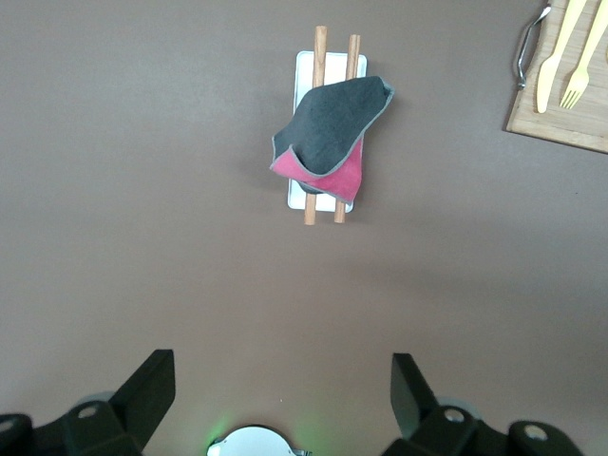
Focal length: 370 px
Determine whether the cloth at pixel 317,147 is within 0.2 metres of the end-effector fingertips.
Nope.

